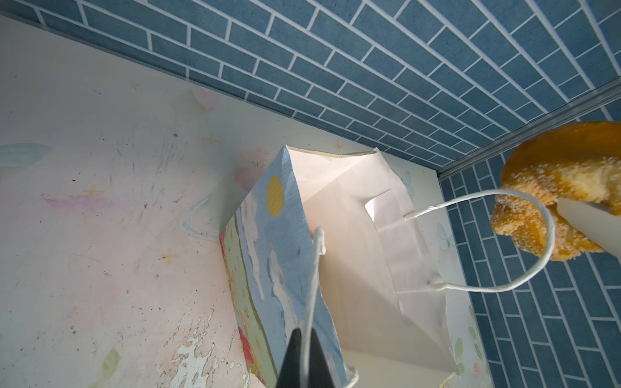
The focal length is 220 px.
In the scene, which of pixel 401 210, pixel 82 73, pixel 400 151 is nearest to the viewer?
pixel 401 210

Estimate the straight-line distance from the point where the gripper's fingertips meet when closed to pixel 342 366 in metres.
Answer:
0.038

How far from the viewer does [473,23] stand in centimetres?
38.8

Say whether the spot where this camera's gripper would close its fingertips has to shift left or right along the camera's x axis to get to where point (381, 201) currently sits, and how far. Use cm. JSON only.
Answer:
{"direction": "right", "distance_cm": 8.0}

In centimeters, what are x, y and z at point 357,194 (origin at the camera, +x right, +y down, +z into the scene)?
(5.7, -1.6, 22.7)

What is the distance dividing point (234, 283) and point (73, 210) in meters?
0.239

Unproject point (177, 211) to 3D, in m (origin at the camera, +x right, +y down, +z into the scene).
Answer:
(-0.207, 0.000, 0.360)

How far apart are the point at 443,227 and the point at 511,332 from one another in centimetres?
32.8

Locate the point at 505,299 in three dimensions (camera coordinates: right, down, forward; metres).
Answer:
(0.616, 0.247, 0.661)

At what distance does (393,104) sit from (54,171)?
0.653 m

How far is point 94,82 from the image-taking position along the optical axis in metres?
0.361

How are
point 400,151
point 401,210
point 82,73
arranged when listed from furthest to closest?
1. point 400,151
2. point 82,73
3. point 401,210

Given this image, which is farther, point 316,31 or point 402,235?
point 316,31

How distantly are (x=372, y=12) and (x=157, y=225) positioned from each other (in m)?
0.480

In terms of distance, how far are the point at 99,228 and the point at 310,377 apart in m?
0.378

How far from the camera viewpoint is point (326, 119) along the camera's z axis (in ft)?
1.917

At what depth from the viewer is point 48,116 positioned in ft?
1.053

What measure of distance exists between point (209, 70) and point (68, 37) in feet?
0.725

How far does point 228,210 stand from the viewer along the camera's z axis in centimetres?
39.8

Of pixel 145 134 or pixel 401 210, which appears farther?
pixel 145 134

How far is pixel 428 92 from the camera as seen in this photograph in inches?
20.50

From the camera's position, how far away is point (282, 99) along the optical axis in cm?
51.8

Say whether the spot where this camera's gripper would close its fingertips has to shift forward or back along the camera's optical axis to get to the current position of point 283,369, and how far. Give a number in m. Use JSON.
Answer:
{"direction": "back", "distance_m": 0.023}

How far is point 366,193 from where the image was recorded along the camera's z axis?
22.2 cm

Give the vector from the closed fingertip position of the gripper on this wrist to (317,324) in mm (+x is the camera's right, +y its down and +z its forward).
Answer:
(9, 10, 32)

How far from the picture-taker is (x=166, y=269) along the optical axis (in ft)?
1.080
